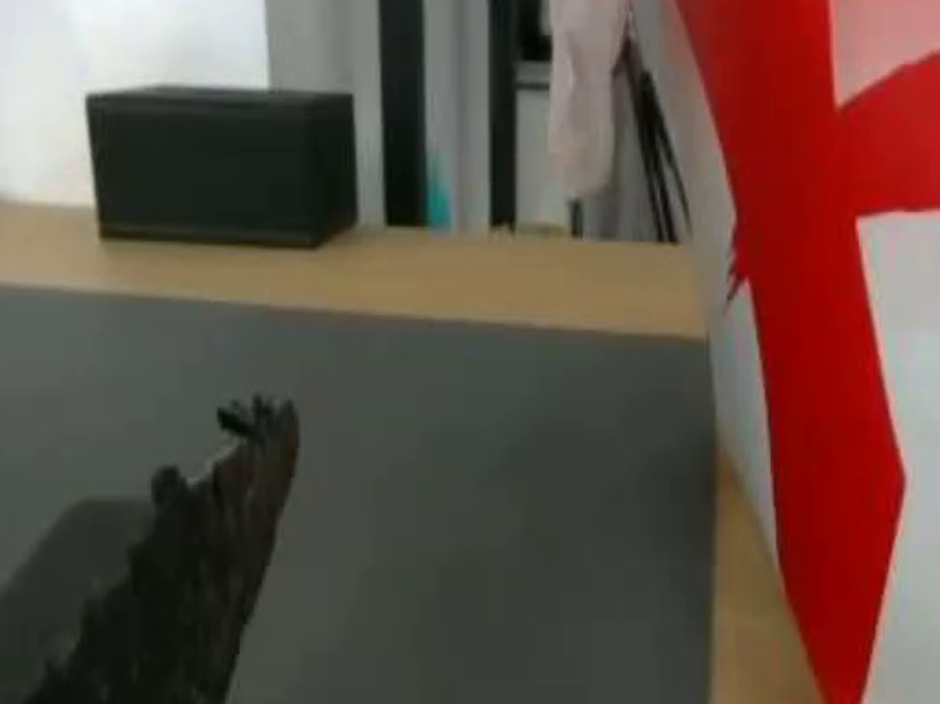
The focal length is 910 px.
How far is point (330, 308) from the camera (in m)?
0.644
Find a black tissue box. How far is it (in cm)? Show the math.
Position in the image: (198, 163)
Opposite edges: (92, 160), (354, 171)
Span in the image = sqrt((354 - 92)^2 + (171 - 160)^2) = 262 px
True span ≈ 22.8 cm
Distance = focal length * true span / span in the image = 910 * 22.8 / 262 = 79.2 cm
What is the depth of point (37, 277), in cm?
68.7
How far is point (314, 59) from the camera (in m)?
1.001
